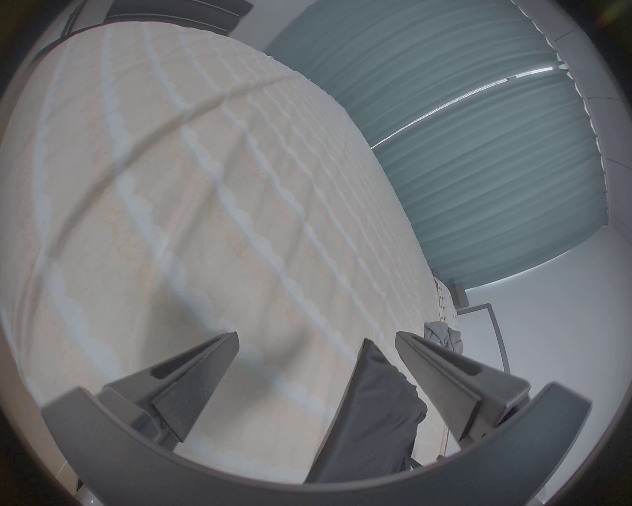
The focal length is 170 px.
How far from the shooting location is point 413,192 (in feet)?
4.313

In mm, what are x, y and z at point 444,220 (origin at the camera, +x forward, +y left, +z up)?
(1292, -1161, 294)

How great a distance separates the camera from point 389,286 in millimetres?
373

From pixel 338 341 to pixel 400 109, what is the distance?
163.3 centimetres

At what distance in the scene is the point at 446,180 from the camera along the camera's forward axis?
1129 mm

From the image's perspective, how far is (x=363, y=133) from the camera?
1.250 meters

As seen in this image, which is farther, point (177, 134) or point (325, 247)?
point (325, 247)

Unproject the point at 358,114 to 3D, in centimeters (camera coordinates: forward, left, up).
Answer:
(117.9, -36.7, 117.8)

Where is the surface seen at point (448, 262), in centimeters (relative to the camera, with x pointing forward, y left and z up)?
(145.5, -134.8, -8.8)

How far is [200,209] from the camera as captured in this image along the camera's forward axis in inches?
4.77

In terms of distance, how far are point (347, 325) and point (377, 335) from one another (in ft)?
0.296

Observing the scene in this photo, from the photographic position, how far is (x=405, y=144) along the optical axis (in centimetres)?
114.8

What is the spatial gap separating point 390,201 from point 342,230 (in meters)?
0.607

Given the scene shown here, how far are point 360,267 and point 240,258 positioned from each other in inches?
8.18

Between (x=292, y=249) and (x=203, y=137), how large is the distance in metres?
0.153

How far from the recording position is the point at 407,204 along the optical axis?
1394 millimetres

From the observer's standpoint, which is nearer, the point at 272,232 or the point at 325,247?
the point at 272,232

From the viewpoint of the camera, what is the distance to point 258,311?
13.4cm

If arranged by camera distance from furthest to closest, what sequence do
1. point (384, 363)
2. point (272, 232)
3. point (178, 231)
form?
point (384, 363) > point (272, 232) > point (178, 231)

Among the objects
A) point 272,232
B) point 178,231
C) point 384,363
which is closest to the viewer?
point 178,231

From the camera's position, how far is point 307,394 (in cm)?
13.6

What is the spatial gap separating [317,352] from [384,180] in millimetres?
988

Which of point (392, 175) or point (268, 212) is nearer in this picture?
point (268, 212)
